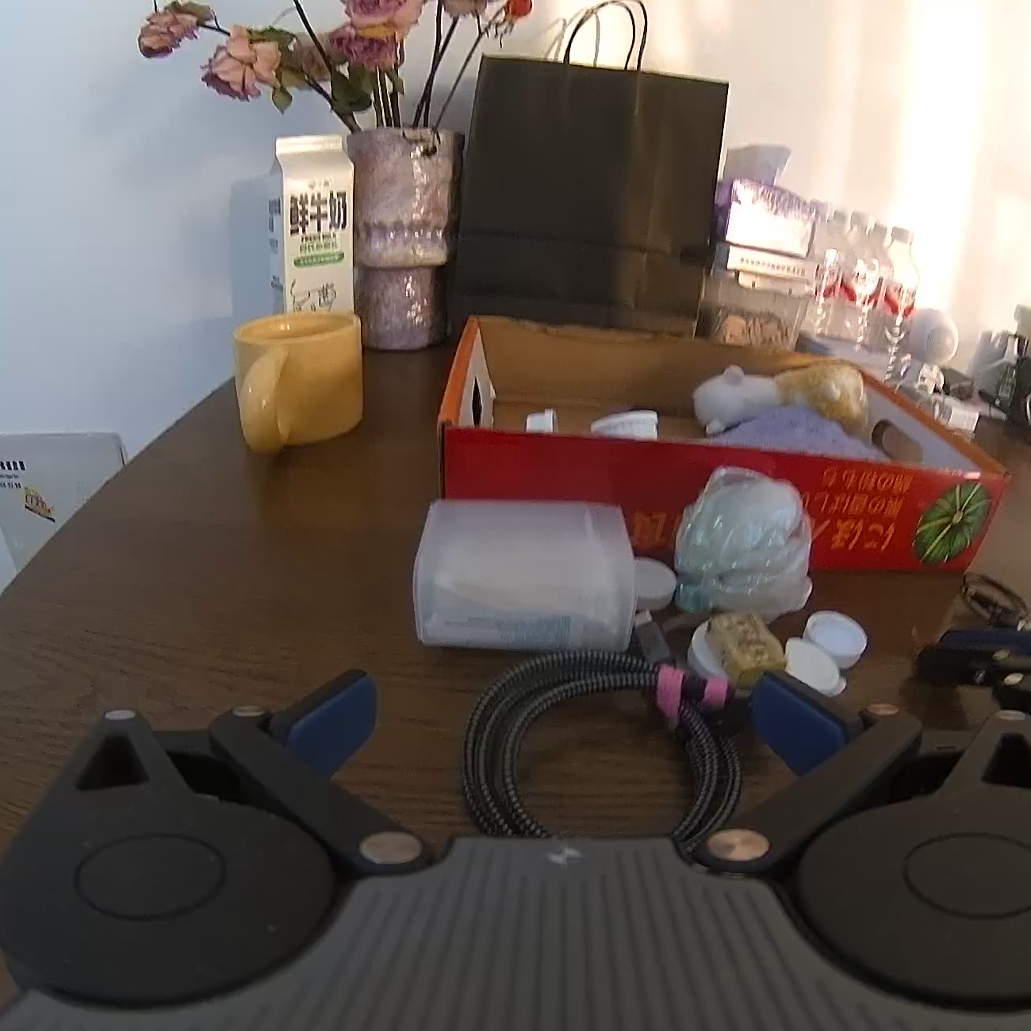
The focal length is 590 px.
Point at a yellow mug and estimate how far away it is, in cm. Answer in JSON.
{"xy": [299, 363], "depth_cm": 34.8}
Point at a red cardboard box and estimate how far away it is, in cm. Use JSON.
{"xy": [876, 513], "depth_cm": 28.6}
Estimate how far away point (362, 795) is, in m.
0.171
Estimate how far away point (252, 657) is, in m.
0.215
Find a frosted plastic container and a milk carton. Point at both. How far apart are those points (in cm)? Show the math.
Frosted plastic container: pixel (506, 574), depth ≈ 21.5 cm
Milk carton: pixel (312, 177), depth ≈ 44.2 cm
Gap in the image plane ≈ 40.2 cm
Depth gap = 44.2 − 21.5 = 22.7 cm
Straight-line distance = √(gap in the image plane² + depth gap²) = √(40.2² + 22.7²) = 46.2 cm
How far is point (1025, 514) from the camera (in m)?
0.422
